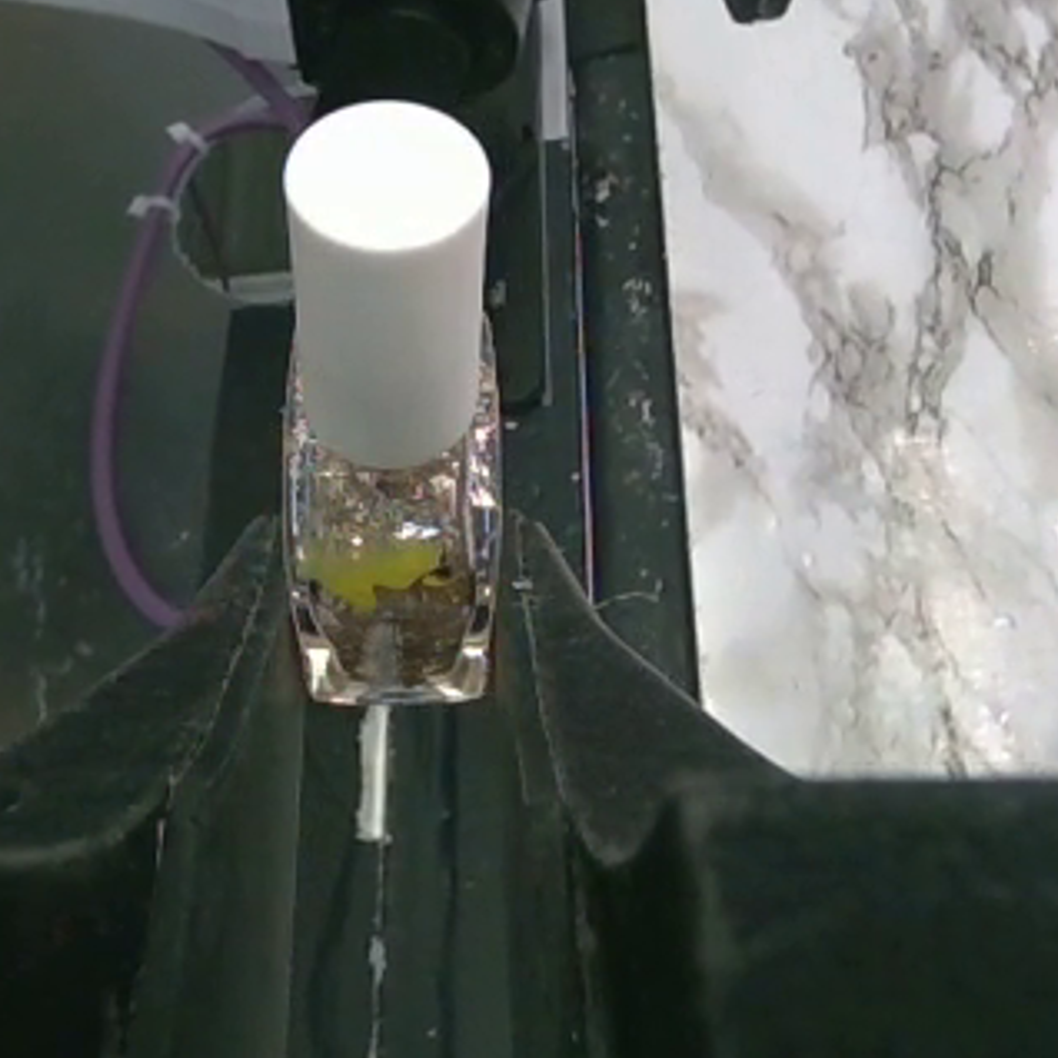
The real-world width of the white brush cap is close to 0.014 m.
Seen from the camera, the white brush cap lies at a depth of 0.097 m.
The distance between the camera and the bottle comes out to 0.110 m.
